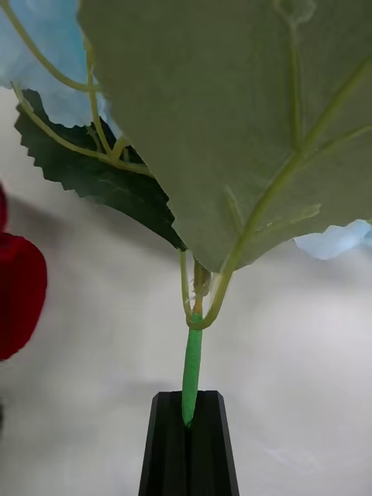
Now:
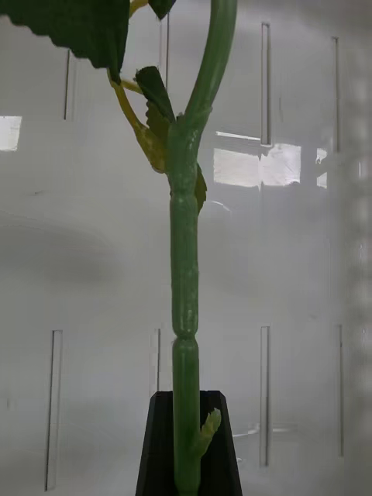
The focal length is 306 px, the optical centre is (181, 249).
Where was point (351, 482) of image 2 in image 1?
out of view
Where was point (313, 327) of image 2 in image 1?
out of view
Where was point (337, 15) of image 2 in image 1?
out of view
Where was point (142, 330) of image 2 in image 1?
out of view
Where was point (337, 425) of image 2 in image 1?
out of view
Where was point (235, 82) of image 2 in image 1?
out of view
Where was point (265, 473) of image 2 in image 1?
out of view
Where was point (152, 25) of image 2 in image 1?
out of view
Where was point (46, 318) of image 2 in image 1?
out of view
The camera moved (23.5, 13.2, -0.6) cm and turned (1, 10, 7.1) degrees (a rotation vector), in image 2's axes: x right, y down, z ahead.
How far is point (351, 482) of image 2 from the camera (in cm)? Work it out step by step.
Match in image 1: out of view, so can't triangulate
Depth ≈ 16.8 cm
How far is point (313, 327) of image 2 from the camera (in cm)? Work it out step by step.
Match in image 1: out of view, so can't triangulate
Depth ≈ 16.9 cm
